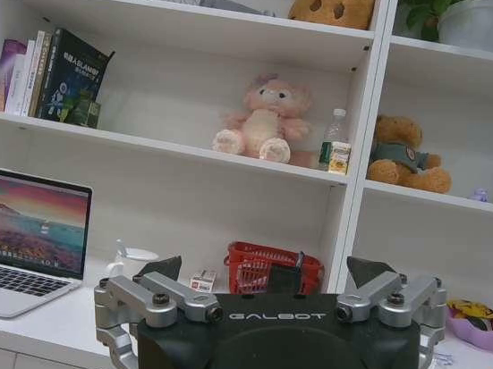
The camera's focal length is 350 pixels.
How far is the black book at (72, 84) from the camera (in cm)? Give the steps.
Physical size ≈ 22.1 cm
Opposite edges: (66, 115), (82, 40)
Apparent size = √((82 - 66)² + (115 - 40)²) = 77 px
Distance = focal length × physical size / apparent size = 350 × 22.1 / 77 = 100.5 cm
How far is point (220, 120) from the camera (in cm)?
98.0
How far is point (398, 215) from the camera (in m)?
1.031
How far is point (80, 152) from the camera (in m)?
1.099
